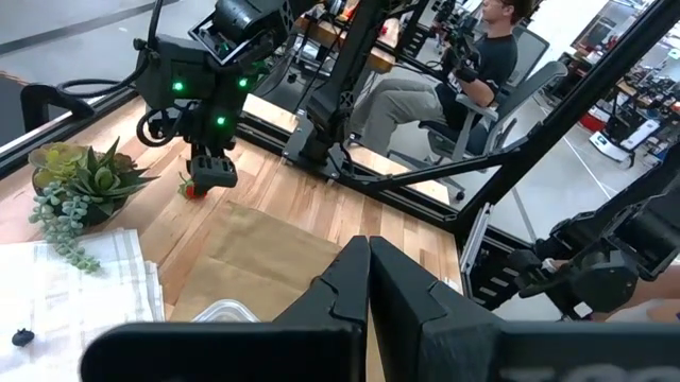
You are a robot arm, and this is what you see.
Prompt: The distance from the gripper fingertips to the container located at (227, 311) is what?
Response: I'd put it at 31.6 centimeters.

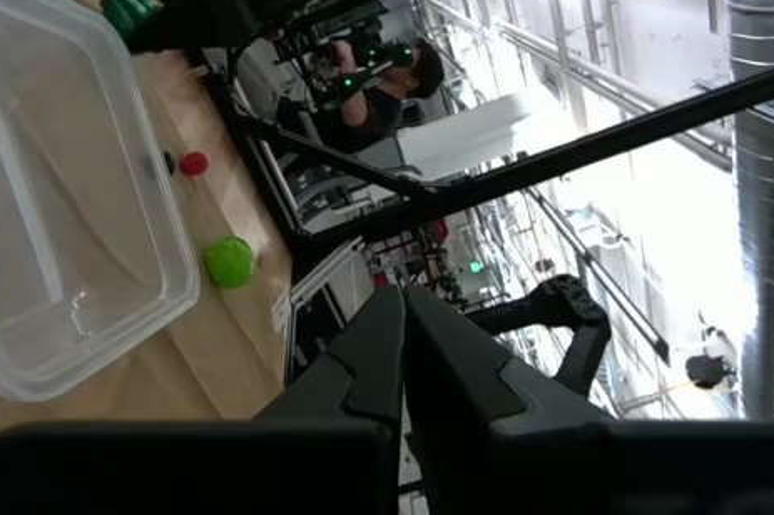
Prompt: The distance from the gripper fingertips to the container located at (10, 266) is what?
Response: I'd put it at 25.0 centimeters.

